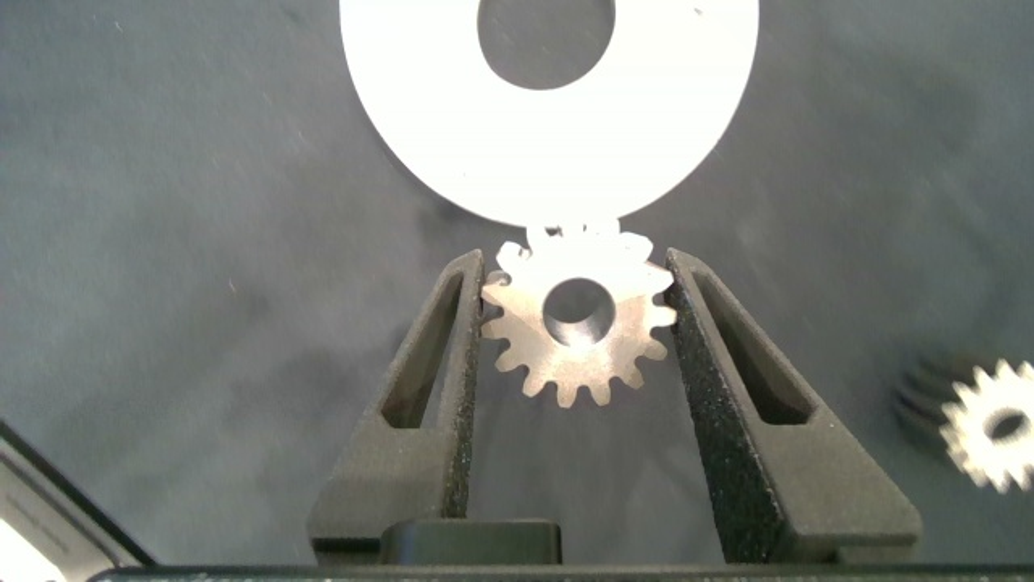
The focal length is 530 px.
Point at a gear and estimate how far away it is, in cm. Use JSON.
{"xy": [992, 455], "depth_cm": 17.9}
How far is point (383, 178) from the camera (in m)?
0.191
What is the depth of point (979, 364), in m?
0.198
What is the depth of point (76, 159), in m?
0.192
